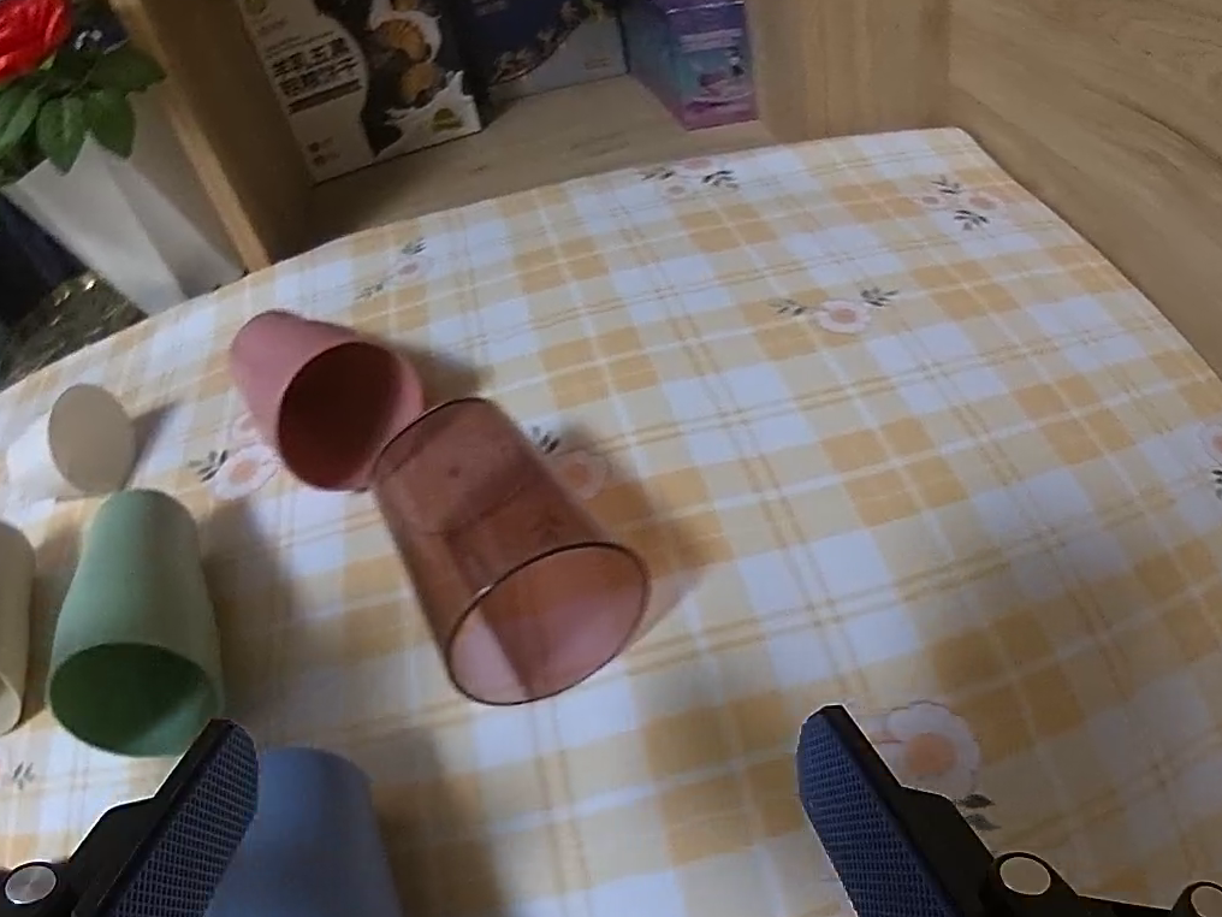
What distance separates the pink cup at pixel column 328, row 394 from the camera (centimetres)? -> ~36.0 cm
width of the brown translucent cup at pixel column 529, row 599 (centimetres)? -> ~5.9 cm
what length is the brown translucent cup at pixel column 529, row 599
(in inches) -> ~4.2 in
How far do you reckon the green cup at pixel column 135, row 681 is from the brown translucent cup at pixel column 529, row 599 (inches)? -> ~6.9 in
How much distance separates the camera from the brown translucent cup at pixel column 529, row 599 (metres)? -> ~0.269 m
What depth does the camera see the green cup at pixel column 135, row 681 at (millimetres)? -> ~288 mm
